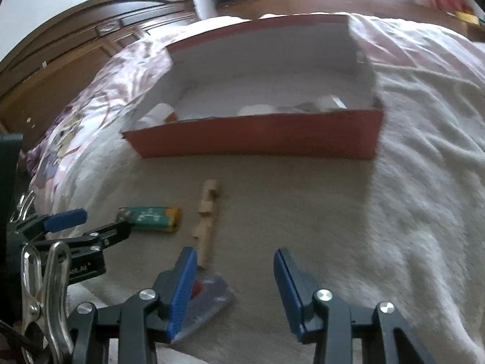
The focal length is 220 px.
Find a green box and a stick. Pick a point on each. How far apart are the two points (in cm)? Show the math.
Green box: pixel (150, 219), depth ≈ 18.9 cm
Stick: pixel (207, 221), depth ≈ 17.6 cm
Gap in the image plane ≈ 5.5 cm
Depth gap = 18.9 − 17.6 = 1.3 cm
Distance = √(gap in the image plane² + depth gap²) = √(5.5² + 1.3²) = 5.7 cm
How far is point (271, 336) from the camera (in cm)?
11.7
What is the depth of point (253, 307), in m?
0.132
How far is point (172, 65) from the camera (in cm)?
30.0
